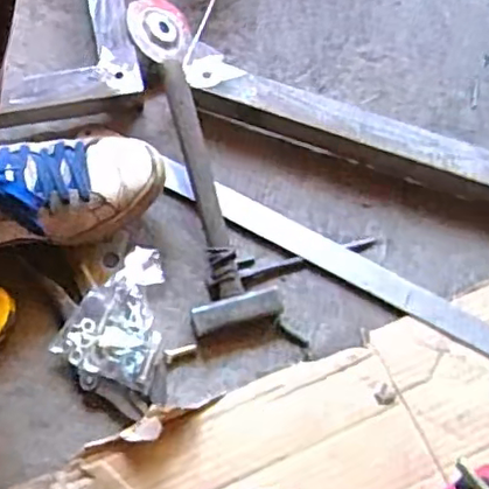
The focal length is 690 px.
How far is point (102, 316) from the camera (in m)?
0.591
